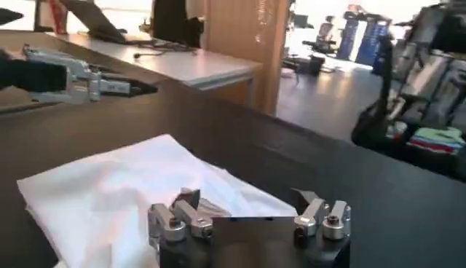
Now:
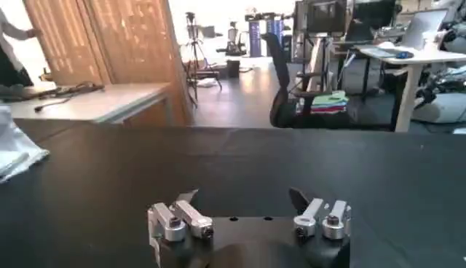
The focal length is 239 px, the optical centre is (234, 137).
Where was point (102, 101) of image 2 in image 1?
[192, 64]
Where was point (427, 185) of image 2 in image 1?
out of view
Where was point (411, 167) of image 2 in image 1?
out of view
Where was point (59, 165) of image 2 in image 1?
[150, 121]
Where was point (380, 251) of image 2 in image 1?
out of view
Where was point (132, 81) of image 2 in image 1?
[223, 53]
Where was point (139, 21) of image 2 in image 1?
out of view
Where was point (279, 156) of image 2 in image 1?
[410, 200]
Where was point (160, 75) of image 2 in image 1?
[252, 53]
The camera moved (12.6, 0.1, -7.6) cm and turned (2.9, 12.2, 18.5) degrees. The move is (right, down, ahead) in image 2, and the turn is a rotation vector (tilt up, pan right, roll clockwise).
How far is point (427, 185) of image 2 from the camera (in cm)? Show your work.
Match in image 1: out of view, so can't triangulate
Depth by eye ≈ 38.6 cm
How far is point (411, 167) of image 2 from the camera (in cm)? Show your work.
Match in image 1: out of view, so can't triangulate
Depth by eye ≈ 43.4 cm
